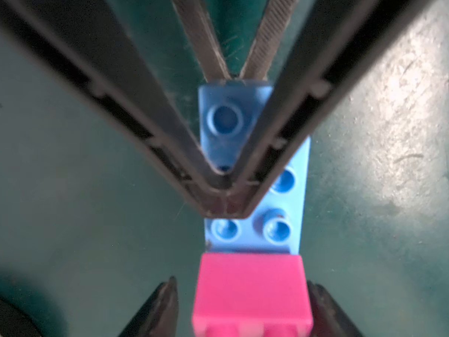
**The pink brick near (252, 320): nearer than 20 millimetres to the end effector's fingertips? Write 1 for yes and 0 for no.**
0

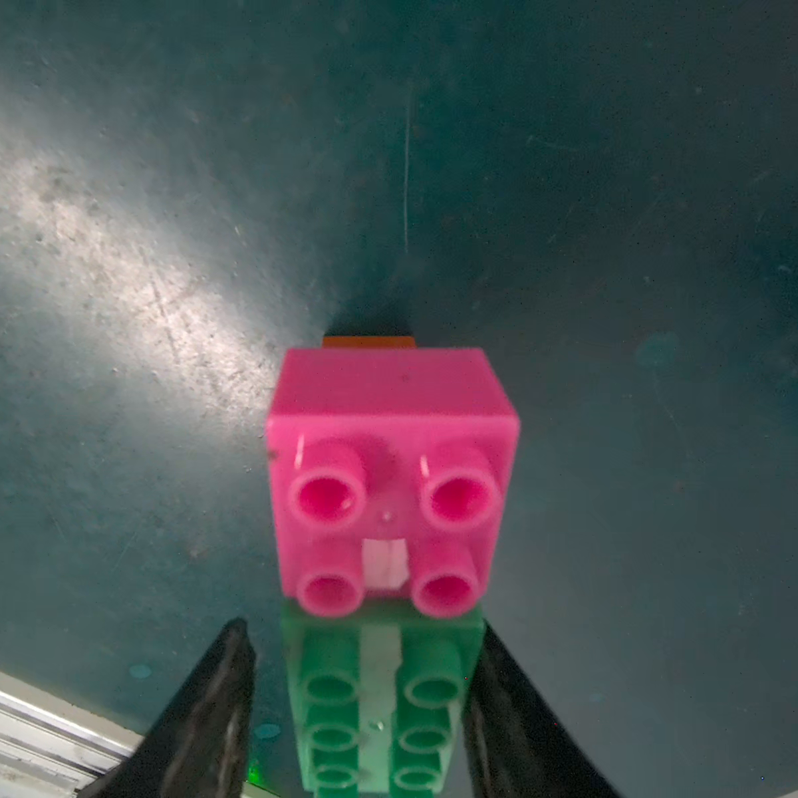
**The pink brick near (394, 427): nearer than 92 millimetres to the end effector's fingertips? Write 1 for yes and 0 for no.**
1

